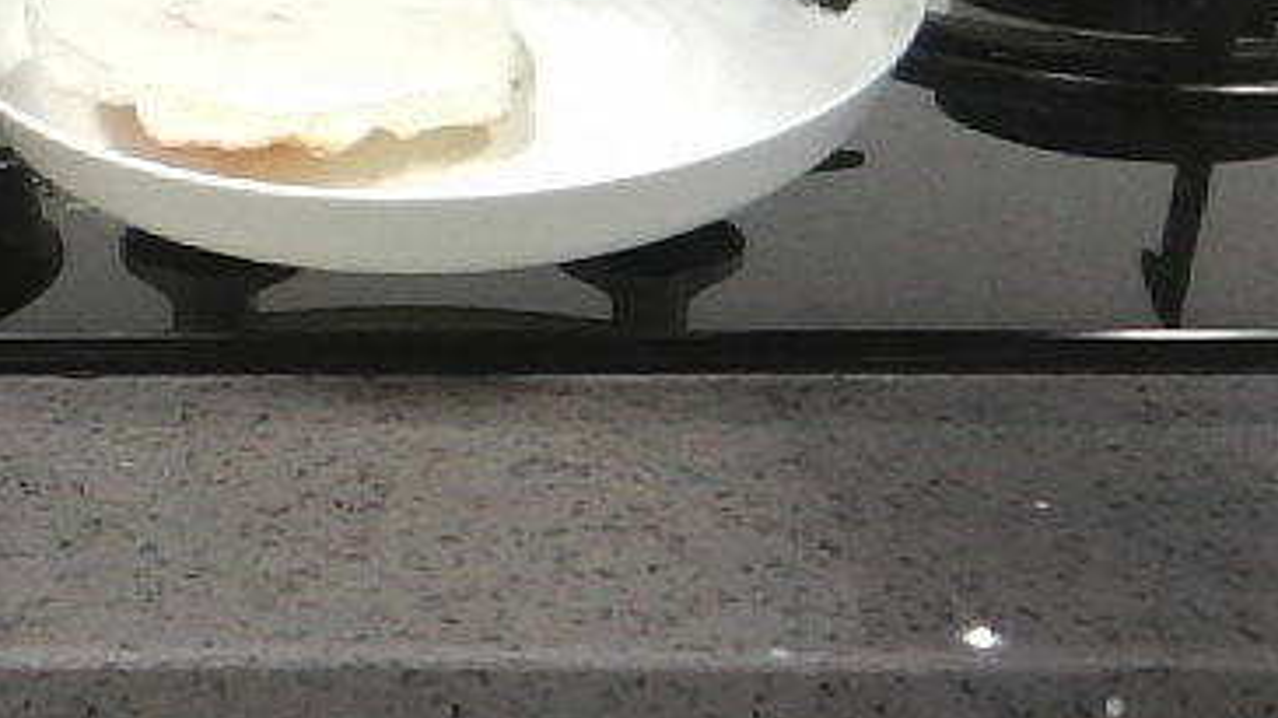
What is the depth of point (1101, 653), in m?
0.230
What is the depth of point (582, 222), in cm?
26.2
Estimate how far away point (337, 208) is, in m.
0.256
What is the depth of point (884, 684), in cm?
23.2
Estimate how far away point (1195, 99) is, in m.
0.442
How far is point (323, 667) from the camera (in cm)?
23.3
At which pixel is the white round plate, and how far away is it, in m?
(316, 22), 0.424 m
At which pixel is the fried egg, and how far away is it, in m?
(316, 22), 0.424 m
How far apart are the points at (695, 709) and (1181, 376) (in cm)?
13.2
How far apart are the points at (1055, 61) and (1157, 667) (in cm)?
26.8
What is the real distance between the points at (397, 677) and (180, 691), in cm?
2.9
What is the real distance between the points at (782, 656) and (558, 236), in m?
0.072
